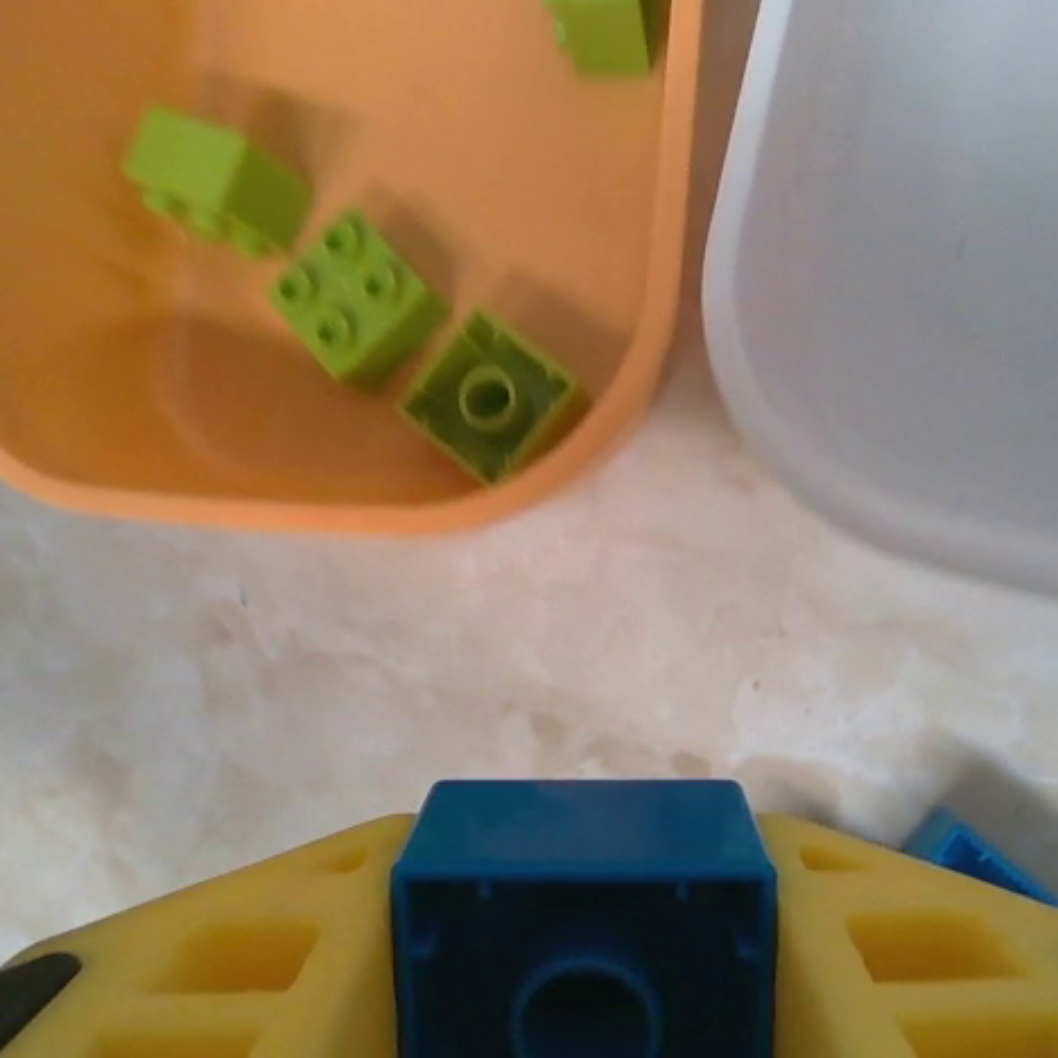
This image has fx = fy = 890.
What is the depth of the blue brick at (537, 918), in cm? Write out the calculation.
True size ≈ 3.0 cm
Endpoints: (394, 918), (776, 918)
Size in the image = 776 − 394 = 382 px
Distance from the camera = focal length × true size / size in the image = 890 × 3.0 / 382 = 7.0 cm
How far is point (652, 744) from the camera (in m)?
0.21
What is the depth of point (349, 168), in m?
0.24
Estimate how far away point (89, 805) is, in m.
0.24
